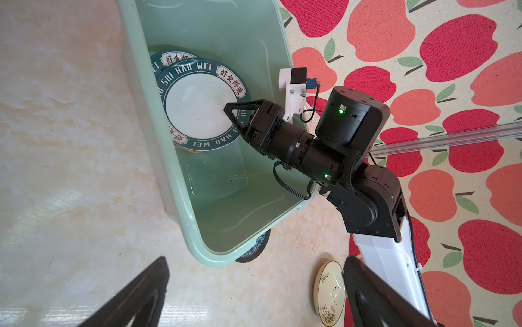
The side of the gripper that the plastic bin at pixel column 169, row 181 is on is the left.
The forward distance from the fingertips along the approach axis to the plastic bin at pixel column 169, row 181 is 88 millimeters.
